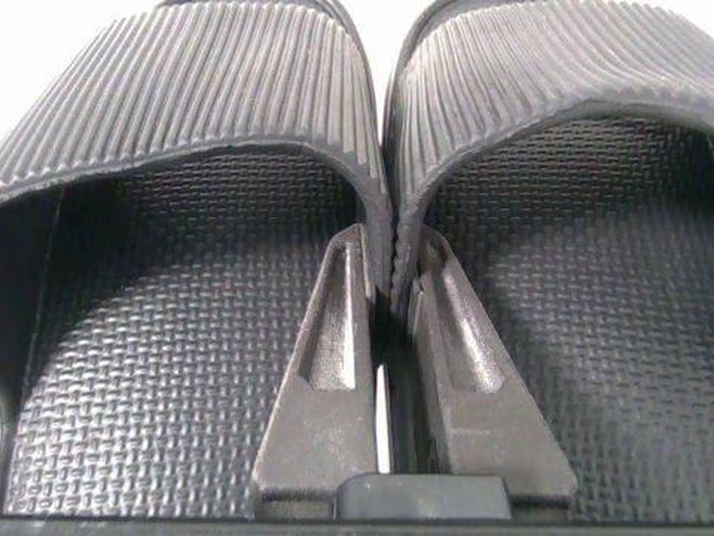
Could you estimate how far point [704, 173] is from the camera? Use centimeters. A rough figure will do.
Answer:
Roughly 16 cm.
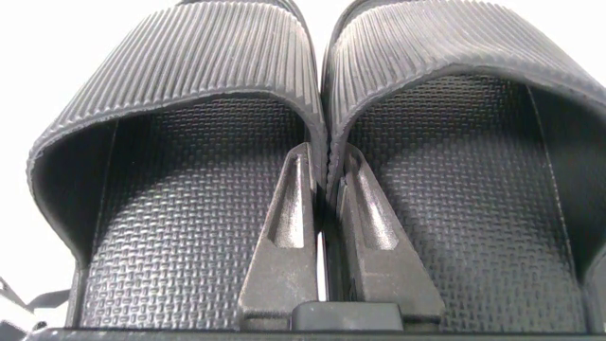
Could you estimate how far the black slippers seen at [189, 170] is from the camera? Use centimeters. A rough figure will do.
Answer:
Roughly 15 cm.
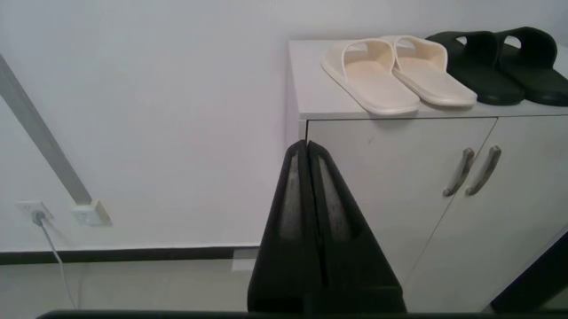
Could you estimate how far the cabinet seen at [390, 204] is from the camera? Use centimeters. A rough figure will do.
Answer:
Roughly 41 cm.
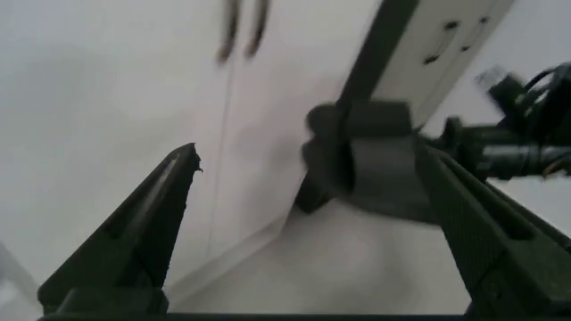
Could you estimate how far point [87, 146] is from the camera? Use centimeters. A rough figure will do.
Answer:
Roughly 20 cm.
